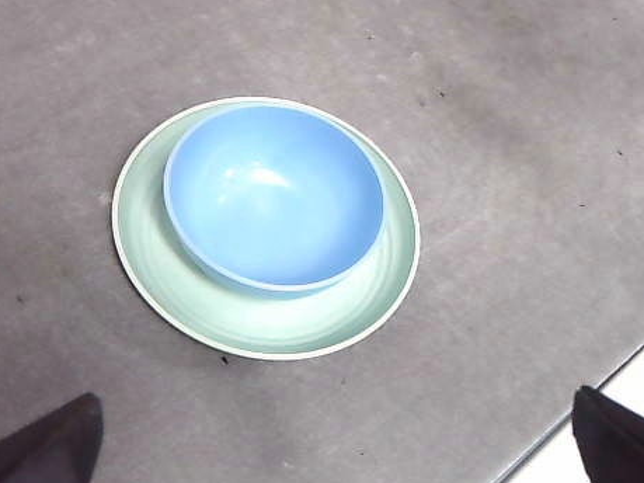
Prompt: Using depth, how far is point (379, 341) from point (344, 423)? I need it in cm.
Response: 6.0

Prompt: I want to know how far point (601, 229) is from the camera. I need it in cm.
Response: 50.2

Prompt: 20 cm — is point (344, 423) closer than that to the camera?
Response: no

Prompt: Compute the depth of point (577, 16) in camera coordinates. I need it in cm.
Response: 64.0

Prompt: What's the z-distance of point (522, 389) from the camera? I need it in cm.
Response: 41.6

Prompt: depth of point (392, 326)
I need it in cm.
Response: 42.3

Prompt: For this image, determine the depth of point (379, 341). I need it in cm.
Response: 41.5

